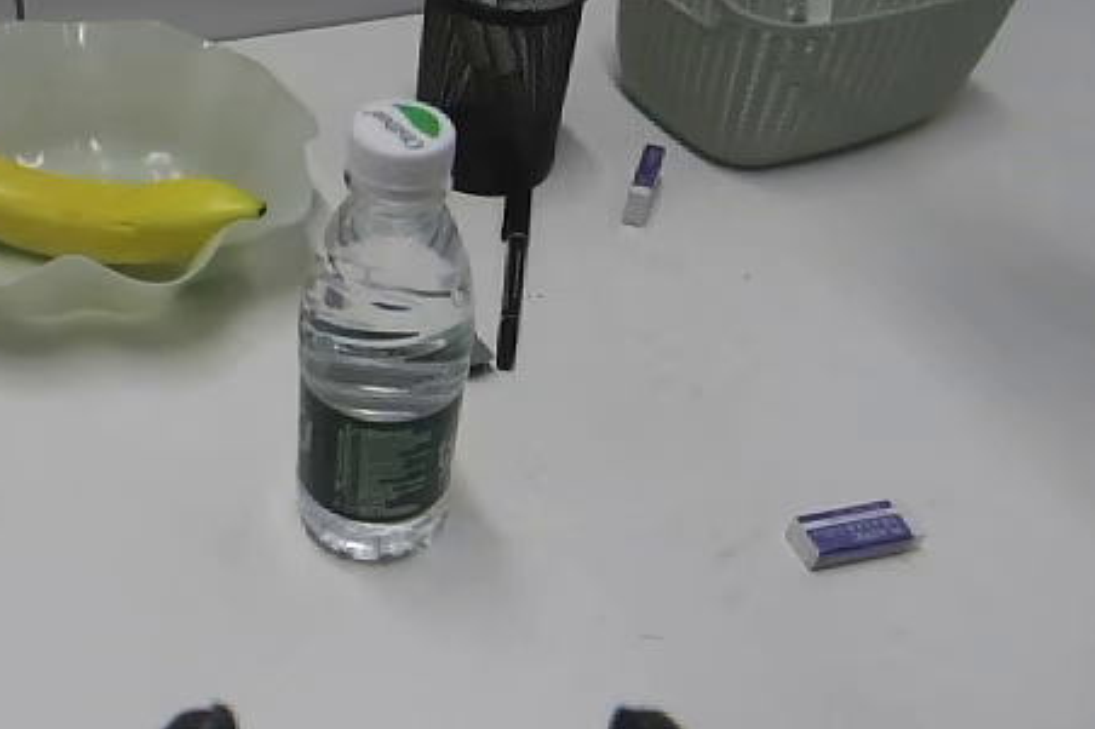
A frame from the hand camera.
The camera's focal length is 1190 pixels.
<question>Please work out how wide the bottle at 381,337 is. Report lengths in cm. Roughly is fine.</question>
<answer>6</answer>
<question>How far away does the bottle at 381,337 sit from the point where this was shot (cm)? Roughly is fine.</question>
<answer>37</answer>
